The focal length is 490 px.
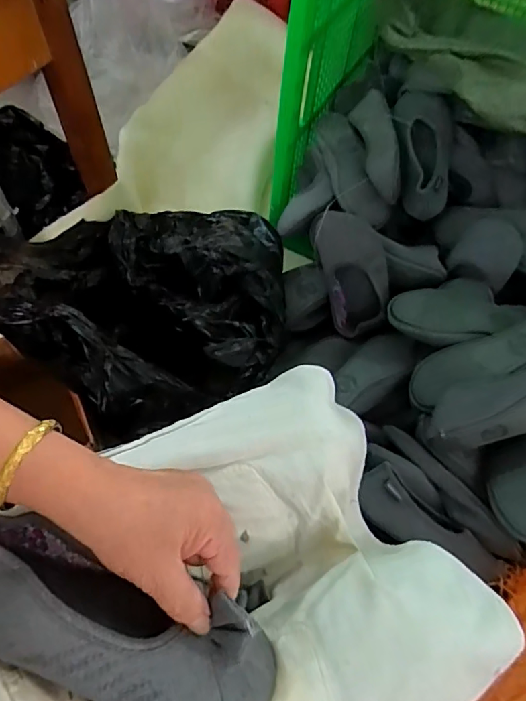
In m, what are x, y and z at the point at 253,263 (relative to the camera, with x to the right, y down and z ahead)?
(-0.013, -0.125, 0.710)

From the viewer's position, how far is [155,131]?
111.6 cm

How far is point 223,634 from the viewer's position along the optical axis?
0.320 meters

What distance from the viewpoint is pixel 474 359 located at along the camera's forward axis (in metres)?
0.695

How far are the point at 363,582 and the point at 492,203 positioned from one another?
70.4 cm

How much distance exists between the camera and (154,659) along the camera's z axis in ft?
1.003

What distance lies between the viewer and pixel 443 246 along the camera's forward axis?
0.866m

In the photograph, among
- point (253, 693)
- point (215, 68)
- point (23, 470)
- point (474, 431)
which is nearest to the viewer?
point (23, 470)

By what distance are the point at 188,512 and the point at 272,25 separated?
1392mm

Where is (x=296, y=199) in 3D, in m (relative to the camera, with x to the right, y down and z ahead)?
(0.056, -0.257, 0.837)

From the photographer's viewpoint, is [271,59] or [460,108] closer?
[460,108]

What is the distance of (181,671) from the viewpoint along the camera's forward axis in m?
0.308

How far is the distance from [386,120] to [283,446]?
63.3 centimetres

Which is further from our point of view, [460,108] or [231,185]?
[231,185]

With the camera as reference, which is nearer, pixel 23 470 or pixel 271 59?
pixel 23 470

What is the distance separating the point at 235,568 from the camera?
32.4 cm

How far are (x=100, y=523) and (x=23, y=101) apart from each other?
1.069m

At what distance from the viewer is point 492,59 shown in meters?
0.766

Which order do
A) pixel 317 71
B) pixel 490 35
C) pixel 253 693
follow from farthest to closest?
pixel 490 35, pixel 317 71, pixel 253 693

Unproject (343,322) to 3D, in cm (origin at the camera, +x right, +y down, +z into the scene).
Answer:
(14.6, -5.0, 89.3)

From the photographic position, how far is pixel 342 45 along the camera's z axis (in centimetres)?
86.2

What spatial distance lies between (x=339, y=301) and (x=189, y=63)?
0.826m

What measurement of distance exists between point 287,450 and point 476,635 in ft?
0.628
